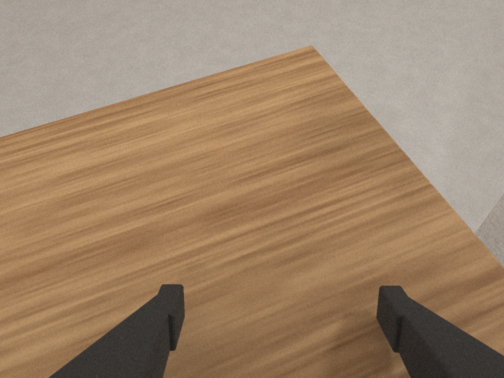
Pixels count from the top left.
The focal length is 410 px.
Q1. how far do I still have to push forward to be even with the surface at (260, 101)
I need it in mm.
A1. about 92mm

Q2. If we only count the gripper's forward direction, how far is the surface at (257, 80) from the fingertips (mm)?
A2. about 106mm

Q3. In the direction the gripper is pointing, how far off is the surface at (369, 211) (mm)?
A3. about 36mm

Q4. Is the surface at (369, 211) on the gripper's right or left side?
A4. right

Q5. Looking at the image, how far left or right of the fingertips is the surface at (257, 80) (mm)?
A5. 7mm to the left

